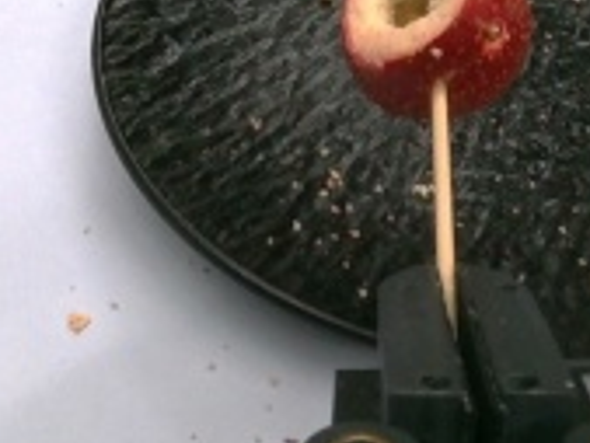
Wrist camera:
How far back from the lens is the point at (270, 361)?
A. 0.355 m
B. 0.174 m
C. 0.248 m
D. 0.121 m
B

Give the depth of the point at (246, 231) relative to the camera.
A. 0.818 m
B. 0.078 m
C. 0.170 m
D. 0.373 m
C

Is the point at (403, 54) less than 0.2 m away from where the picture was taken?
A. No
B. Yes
B

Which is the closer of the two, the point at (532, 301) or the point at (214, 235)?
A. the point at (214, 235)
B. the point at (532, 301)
B

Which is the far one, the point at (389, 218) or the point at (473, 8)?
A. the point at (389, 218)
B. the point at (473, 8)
A

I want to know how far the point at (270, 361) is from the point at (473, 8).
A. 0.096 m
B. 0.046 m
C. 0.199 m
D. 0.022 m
A

